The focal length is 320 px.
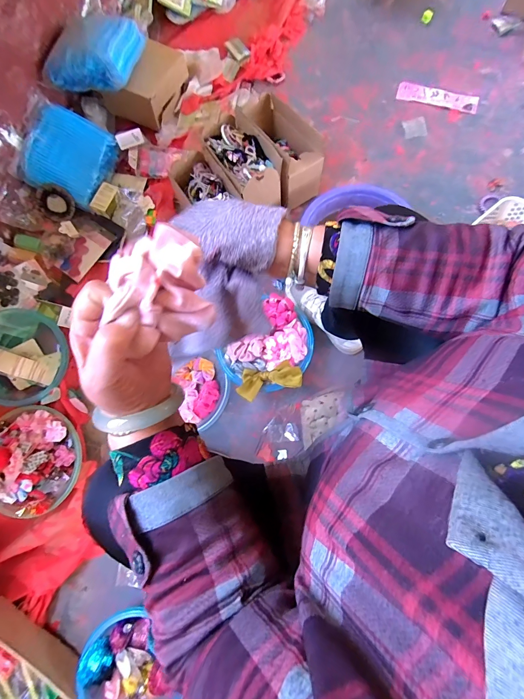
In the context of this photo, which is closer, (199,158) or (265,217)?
(265,217)

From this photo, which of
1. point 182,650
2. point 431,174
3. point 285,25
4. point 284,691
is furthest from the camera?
point 285,25

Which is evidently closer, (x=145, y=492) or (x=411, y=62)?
(x=145, y=492)

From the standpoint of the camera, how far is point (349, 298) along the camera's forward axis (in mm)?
323

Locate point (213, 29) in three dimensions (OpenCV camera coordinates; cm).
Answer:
(-16.1, -106.0, 105.3)

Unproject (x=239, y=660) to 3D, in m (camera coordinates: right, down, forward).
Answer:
(-0.014, 0.189, 0.193)

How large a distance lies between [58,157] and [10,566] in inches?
39.48

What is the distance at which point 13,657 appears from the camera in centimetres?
63.8

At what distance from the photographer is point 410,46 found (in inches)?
39.56

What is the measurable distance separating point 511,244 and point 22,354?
97.0 cm

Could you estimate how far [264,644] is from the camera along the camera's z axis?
196 mm

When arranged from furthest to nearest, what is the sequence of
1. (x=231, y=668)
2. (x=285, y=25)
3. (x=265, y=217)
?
(x=285, y=25) → (x=265, y=217) → (x=231, y=668)

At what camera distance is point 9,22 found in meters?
0.74

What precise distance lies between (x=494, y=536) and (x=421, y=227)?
0.851 ft

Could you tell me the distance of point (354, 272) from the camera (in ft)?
0.97

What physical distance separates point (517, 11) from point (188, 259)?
4.841ft

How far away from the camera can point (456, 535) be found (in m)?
0.13

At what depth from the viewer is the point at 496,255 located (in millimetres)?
278

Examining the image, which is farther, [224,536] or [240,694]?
[224,536]

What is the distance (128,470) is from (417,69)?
1325 mm

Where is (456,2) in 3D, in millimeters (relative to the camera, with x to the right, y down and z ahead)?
(613, -1091, 1000)

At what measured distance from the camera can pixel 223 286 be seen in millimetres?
353

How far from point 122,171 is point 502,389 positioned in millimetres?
1076
